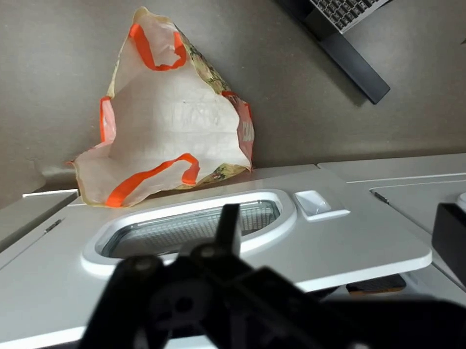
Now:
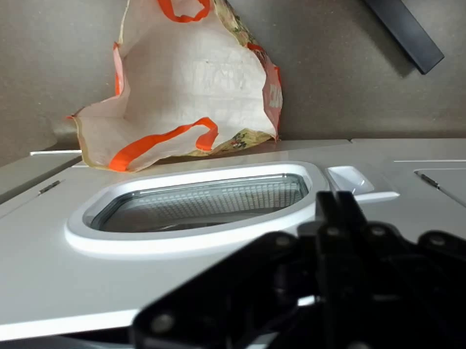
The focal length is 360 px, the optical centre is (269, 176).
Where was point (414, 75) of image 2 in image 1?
[367, 104]
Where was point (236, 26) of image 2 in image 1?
[211, 76]
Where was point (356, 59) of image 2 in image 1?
[316, 93]
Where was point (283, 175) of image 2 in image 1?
[259, 201]
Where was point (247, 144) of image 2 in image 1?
[226, 176]
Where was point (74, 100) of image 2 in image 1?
[61, 143]
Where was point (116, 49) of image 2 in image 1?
[106, 101]
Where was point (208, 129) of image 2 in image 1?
[190, 164]
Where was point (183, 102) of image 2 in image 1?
[164, 139]
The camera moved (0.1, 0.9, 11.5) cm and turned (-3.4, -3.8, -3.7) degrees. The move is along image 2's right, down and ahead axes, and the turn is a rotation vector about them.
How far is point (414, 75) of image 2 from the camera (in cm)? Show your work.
Same point in image 1: (367, 104)
Lens distortion: small
With the camera's turn undone = (367, 104) rotated by (3.4, 3.8, 3.7) degrees = (400, 87)
Disparity in x = 400 − 414 = -14 px
Pixels from centre = 400 − 269 = 131 px
Depth = (focal length × move right − pixels from centre × move ahead) / disparity = (360 × 0.1 − 131 × 11.5) / (-14) = (36 − 1506.5) / (-14) = -1470.5 / (-14) = 105.0 cm
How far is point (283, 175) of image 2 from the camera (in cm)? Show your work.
Same point in image 1: (259, 201)
Lens distortion: small
With the camera's turn undone = (259, 201) rotated by (3.4, 3.8, 3.7) degrees = (282, 180)
Disparity in y = 180 − 175 = 5 px, too small to triangulate
Estimated depth ≈ 58.2 cm
